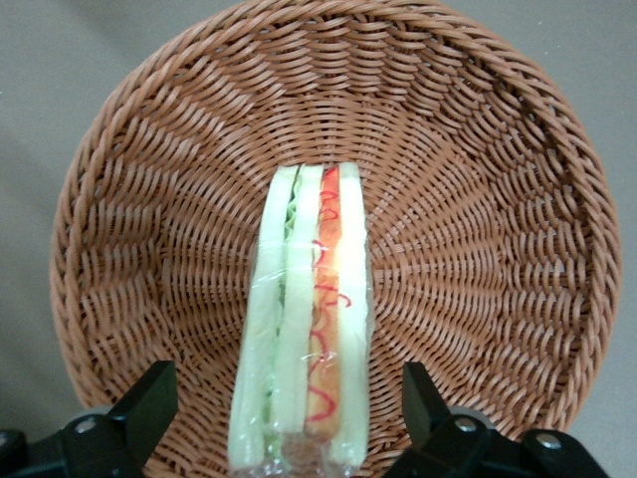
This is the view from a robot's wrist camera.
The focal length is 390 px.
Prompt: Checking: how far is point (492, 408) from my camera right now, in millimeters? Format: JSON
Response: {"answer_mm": 230}

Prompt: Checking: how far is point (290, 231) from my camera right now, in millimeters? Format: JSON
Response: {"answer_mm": 184}

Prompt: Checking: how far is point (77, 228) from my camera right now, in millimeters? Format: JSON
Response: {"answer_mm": 191}

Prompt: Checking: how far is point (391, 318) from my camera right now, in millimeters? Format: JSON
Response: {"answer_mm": 242}

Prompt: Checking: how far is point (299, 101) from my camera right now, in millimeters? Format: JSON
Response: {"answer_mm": 230}

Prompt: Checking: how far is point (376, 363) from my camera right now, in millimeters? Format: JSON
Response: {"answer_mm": 244}

